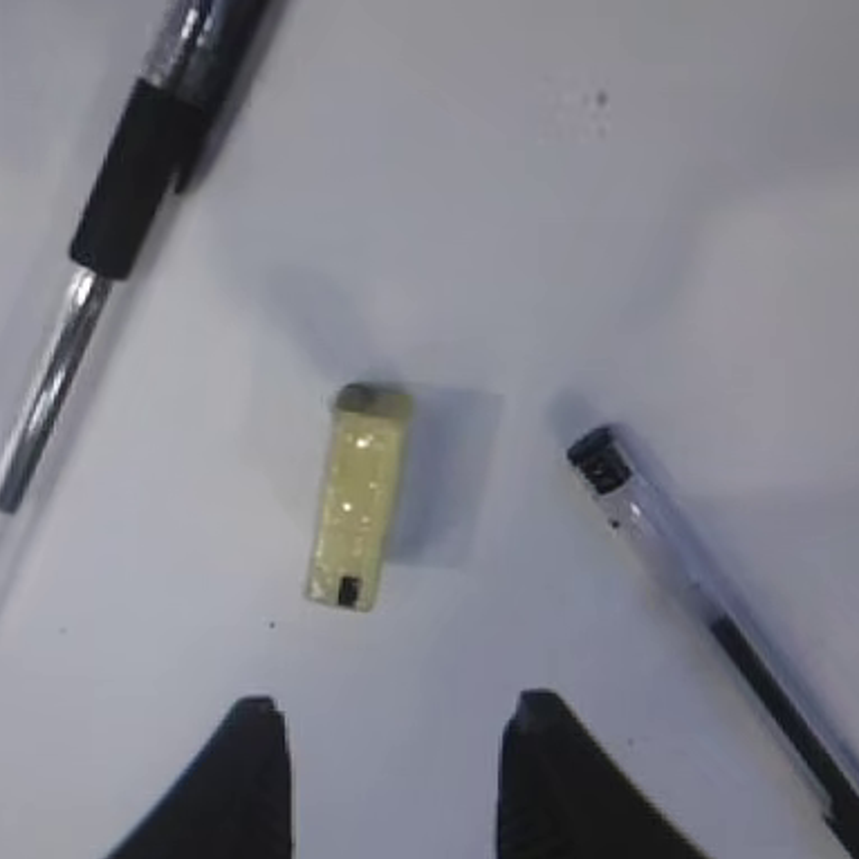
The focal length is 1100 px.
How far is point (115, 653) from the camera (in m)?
0.204
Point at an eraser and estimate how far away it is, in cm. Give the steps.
Location: (355, 528)
Opposite edges: (342, 607), (375, 387)
Size in the image = √((375 - 342)² + (607 - 387)²) = 222 px
Actual size ≈ 3.6 cm
Depth = focal length · actual size / size in the image = 1100 · 3.6 / 222 = 17.8 cm
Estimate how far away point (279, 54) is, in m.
0.172
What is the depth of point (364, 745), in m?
0.206
